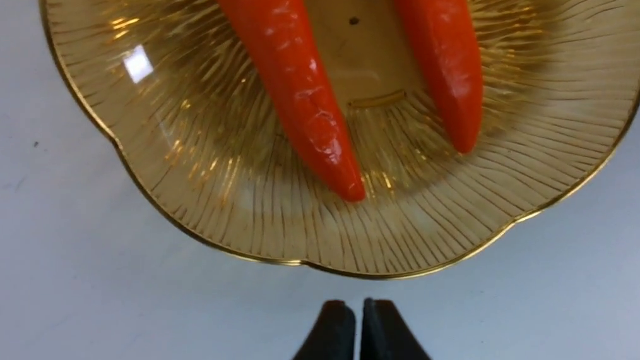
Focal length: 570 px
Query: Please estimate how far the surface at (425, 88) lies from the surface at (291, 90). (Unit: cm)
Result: 6.9
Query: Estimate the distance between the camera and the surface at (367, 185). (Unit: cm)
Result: 27.0
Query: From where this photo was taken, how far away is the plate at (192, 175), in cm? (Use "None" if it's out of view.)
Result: 24.7
